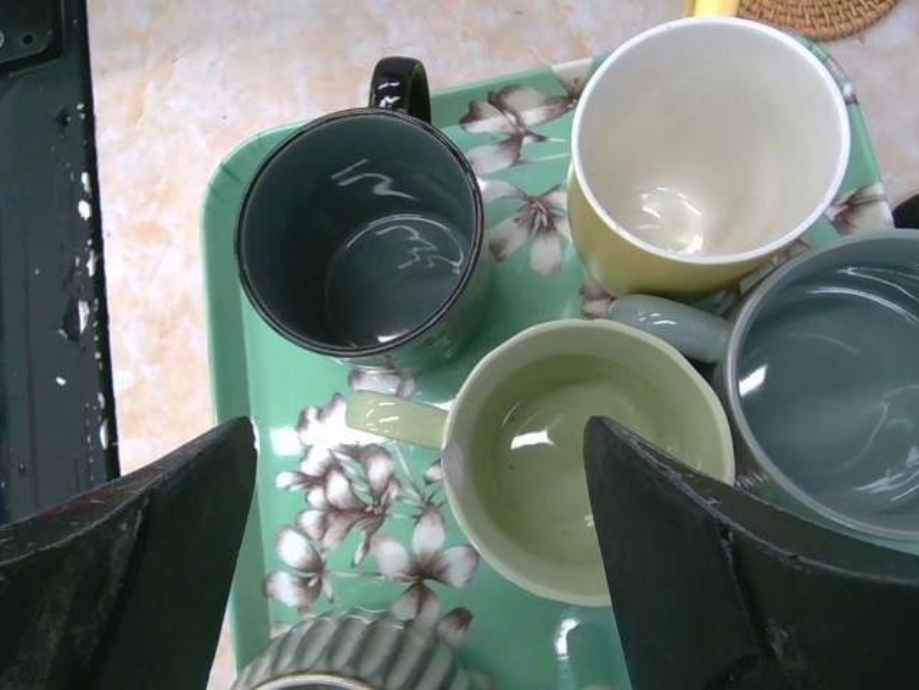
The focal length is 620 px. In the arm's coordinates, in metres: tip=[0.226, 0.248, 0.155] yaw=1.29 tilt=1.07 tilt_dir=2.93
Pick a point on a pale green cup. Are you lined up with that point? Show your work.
Pale green cup: pixel (534, 509)
Where the gripper would land if it went straight down: (441, 444)
Error right in the picture ≈ 0.032 m
Error up in the picture ≈ -0.024 m
Picture right, in the arm's axes = (cos(yaw), sin(yaw)) = (cos(1.29), sin(1.29)) = (0.277, 0.961)
Picture up, in the arm's axes = (-sin(yaw), cos(yaw)) = (-0.961, 0.277)
Move = error right * picture right + error up * picture up = 0.032 * (0.277, 0.961) + (-0.024) * (-0.961, 0.277) = (0.032, 0.024) m
New position = tip + move = (0.226, 0.248) + (0.032, 0.024) = (0.258, 0.272) m
Length of the move = sqrt(0.032^2 + 0.024^2) = 0.040 m
Lined up (within 0.02 m)? 0.040 >= 0.02, so no
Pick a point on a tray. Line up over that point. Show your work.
Tray: pixel (339, 549)
Where the gripper would land if it went straight down: (441, 444)
Error right in the picture ≈ -0.057 m
Error up in the picture ≈ -0.044 m
Picture right, in the arm's axes = (cos(yaw), sin(yaw)) = (cos(1.29), sin(1.29)) = (0.277, 0.961)
Picture up, in the arm's axes = (-sin(yaw), cos(yaw)) = (-0.961, 0.277)
Move = error right * picture right + error up * picture up = -0.057 * (0.277, 0.961) + (-0.044) * (-0.961, 0.277) = (0.026, -0.067) m
New position = tip + move = (0.226, 0.248) + (0.026, -0.067) = (0.252, 0.181) m
Length of the move = sqrt(0.026^2 + (-0.067)^2) = 0.072 m
Lined up to begin with (within 0.02 m)? 0.072 >= 0.02, so no
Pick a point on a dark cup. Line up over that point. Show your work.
Dark cup: pixel (361, 222)
Where the gripper would land if it went straight down: (441, 444)
Error right in the picture ≈ -0.045 m
Error up in the picture ≈ 0.105 m
Picture right, in the arm's axes = (cos(yaw), sin(yaw)) = (cos(1.29), sin(1.29)) = (0.277, 0.961)
Picture up, in the arm's axes = (-sin(yaw), cos(yaw)) = (-0.961, 0.277)
Move = error right * picture right + error up * picture up = -0.045 * (0.277, 0.961) + 0.105 * (-0.961, 0.277) = (-0.113, -0.014) m
New position = tip + move = (0.226, 0.248) + (-0.113, -0.014) = (0.113, 0.234) m
Length of the move = sqrt((-0.113)^2 + (-0.014)^2) = 0.114 m
Lined up to begin with (within 0.02 m)? 0.114 >= 0.02, so no
